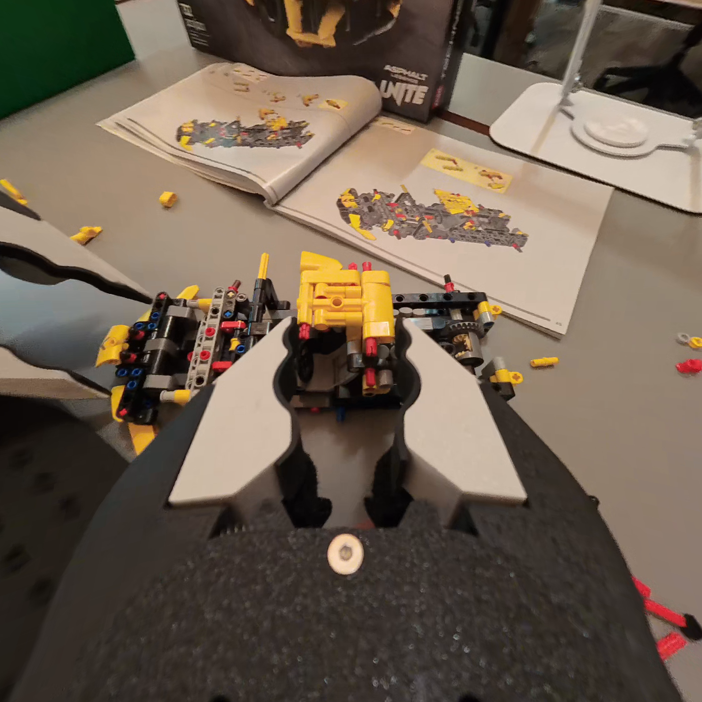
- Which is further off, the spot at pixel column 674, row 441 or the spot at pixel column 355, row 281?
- The spot at pixel column 674, row 441, by depth.
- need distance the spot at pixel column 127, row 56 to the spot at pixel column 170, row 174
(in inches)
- About 11.2 in, straight-line.
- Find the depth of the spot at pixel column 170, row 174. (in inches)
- Close to 11.7 in.
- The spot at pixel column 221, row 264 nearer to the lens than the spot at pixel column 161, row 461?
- No
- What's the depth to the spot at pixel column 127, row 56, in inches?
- It's 16.1 in away.
